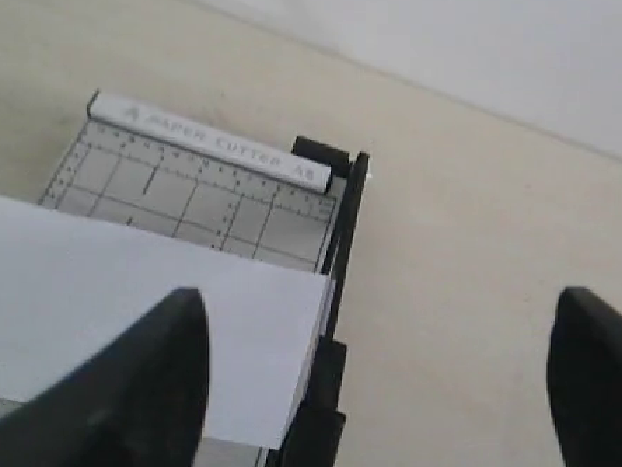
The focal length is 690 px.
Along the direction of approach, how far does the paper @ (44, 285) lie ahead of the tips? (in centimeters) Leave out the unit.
24.0

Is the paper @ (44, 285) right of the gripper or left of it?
left

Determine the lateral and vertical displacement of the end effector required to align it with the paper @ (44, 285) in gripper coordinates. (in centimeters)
18.9 left, 13.5 down

